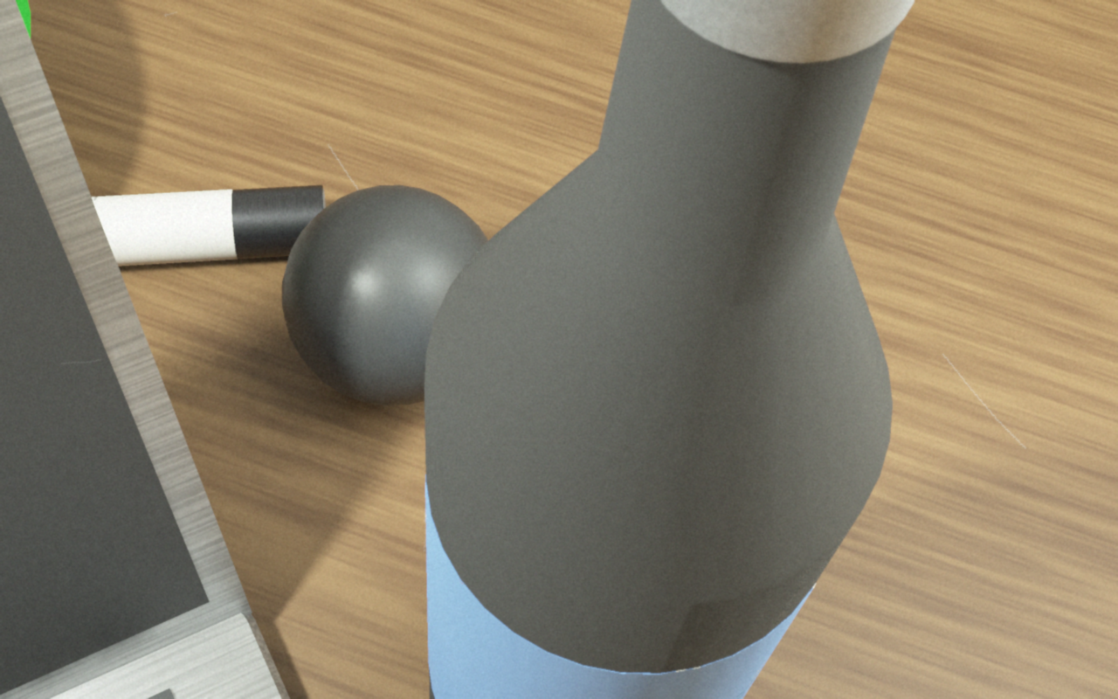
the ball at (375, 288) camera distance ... 40 cm.
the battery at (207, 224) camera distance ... 45 cm.
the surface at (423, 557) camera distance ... 42 cm.
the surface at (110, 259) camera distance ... 32 cm.
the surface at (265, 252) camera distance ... 46 cm.
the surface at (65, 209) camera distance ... 31 cm.
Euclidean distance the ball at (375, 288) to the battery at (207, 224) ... 8 cm.
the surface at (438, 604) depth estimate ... 30 cm.
